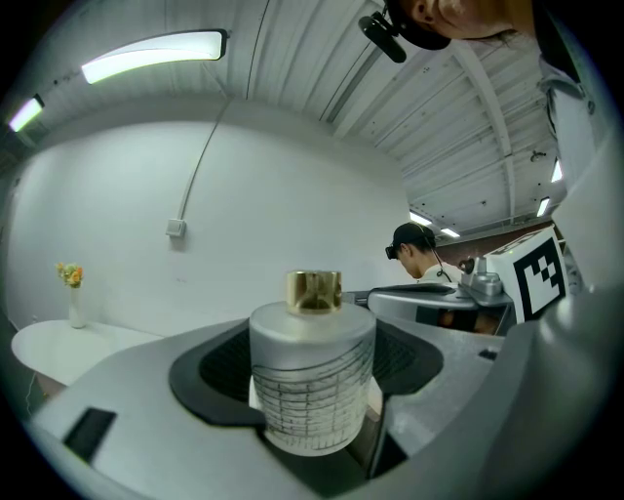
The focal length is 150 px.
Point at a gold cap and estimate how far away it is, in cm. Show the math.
Pixel: (313, 292)
Endpoints: (313, 270), (313, 313)
Size in pixels = 313 - 270 = 43 px
Real size: about 2.1 cm
Distance = focal length * real size / size in pixels = 150 * 2.1 / 43 = 7.3 cm
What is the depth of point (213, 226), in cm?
71.6
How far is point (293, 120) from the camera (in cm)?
106.8
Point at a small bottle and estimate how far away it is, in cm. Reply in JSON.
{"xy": [313, 343], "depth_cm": 5.6}
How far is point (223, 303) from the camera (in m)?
0.679
